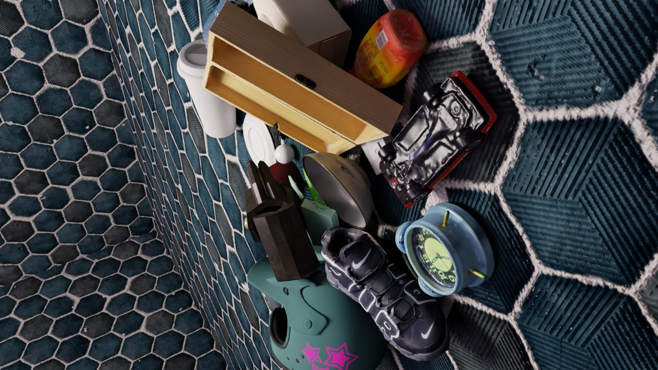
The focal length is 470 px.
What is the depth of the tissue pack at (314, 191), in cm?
87.2
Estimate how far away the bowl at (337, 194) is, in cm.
76.3
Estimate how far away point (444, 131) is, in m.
0.546
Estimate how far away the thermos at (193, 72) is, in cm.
111.4
